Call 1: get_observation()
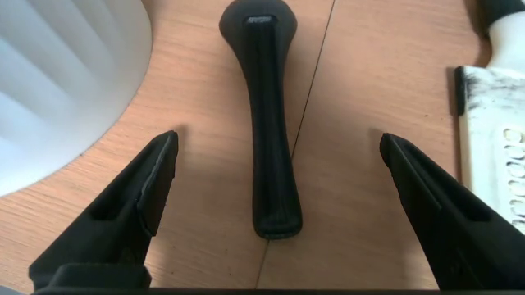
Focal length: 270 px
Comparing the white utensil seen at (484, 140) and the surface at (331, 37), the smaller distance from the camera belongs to the white utensil seen at (484, 140).
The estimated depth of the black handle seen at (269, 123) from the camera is 14.1 centimetres.
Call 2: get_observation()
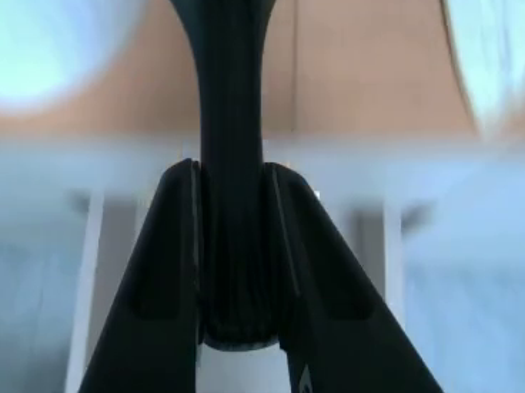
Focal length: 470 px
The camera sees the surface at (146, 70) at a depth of 28.6 centimetres.
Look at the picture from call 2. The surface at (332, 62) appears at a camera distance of 28.8 centimetres.
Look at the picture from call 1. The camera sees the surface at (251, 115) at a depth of 14.5 centimetres.
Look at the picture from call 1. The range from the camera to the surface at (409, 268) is 12.5 centimetres.
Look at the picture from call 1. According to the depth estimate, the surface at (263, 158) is 13.5 centimetres from the camera.
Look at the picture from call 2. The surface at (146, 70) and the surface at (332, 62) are 11.5 centimetres apart.
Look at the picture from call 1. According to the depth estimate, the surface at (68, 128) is 13.2 centimetres from the camera.
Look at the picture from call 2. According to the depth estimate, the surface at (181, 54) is 29.2 centimetres from the camera.
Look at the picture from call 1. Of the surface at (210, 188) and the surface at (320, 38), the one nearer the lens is the surface at (210, 188).
